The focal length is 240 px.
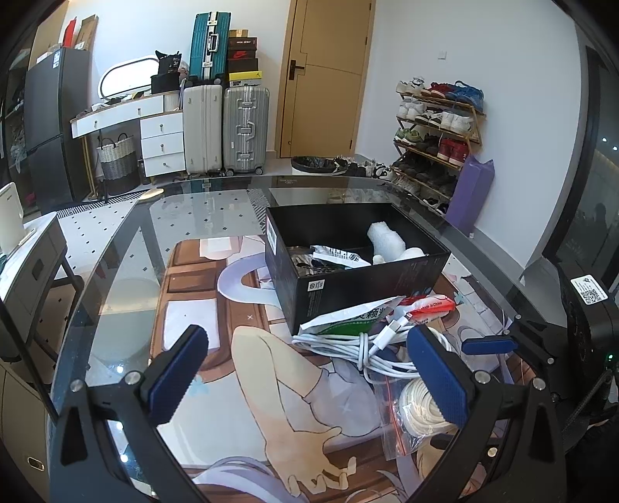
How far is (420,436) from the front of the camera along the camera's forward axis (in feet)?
0.414

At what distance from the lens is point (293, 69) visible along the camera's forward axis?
5.745ft

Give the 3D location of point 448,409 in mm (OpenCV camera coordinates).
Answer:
(51, 55, 62)

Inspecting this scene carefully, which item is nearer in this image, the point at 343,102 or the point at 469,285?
the point at 469,285

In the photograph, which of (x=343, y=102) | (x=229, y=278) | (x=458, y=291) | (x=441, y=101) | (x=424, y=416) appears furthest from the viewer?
(x=343, y=102)

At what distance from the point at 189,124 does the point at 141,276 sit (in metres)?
1.641

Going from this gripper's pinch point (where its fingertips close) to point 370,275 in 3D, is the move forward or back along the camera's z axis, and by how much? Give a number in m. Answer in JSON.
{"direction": "forward", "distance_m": 0.063}

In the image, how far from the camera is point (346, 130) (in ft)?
7.798

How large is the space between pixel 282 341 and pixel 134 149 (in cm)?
206.4

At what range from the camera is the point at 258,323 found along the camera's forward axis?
0.715 ft

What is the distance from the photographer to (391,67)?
1.659m

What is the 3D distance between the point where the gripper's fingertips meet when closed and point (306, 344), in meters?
0.065

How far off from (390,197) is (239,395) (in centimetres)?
58.8

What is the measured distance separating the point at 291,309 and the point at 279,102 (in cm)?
234.6

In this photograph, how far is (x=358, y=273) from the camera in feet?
0.613

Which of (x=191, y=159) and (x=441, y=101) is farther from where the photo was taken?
(x=191, y=159)

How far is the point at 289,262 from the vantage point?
0.183 meters

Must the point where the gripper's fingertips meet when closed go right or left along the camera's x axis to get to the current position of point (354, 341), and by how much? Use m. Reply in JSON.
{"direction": "right", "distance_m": 0.035}

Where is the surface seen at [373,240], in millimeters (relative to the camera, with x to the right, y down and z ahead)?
(86, -22, 305)

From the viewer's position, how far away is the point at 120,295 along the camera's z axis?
21.5 cm

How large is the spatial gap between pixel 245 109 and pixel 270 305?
1.720m

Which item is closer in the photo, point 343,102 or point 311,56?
point 311,56

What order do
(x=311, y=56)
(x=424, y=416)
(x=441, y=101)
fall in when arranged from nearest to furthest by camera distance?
(x=424, y=416) < (x=441, y=101) < (x=311, y=56)

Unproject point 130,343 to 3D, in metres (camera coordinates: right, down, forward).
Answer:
(-0.172, 0.084, 0.171)

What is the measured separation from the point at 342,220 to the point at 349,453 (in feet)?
0.832

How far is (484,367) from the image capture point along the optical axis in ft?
0.612

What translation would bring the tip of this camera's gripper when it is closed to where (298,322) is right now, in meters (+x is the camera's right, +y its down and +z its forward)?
(-0.008, 0.021, 0.068)
